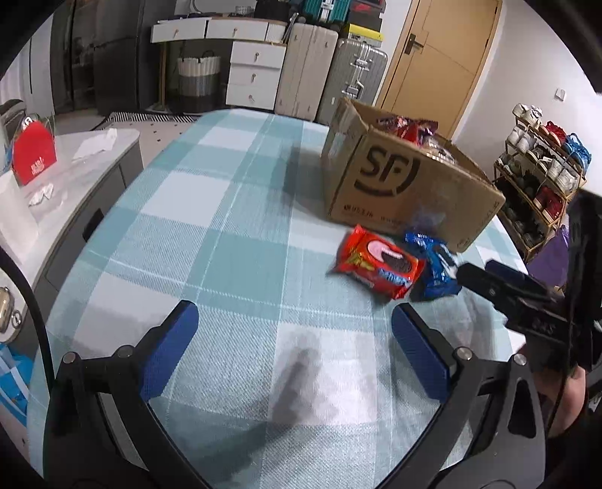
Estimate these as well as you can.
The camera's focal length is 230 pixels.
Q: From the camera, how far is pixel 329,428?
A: Roughly 0.125 m
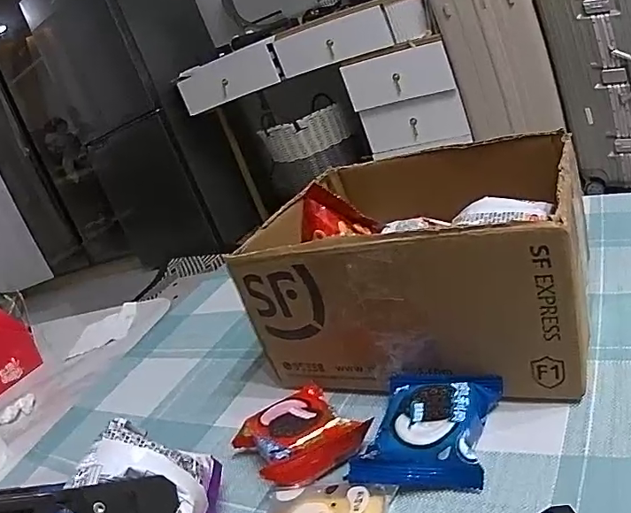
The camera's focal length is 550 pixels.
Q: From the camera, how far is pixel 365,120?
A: Roughly 1.918 m
